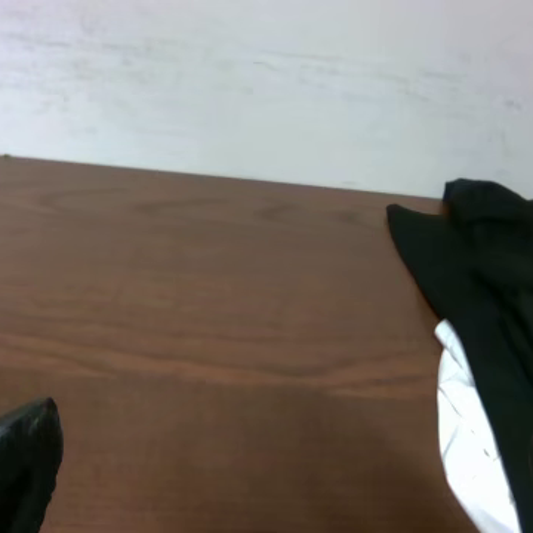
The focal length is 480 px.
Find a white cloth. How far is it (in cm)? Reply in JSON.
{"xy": [475, 478], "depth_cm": 27.7}
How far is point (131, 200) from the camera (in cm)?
52.5
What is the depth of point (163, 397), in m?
0.308
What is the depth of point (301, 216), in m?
0.537
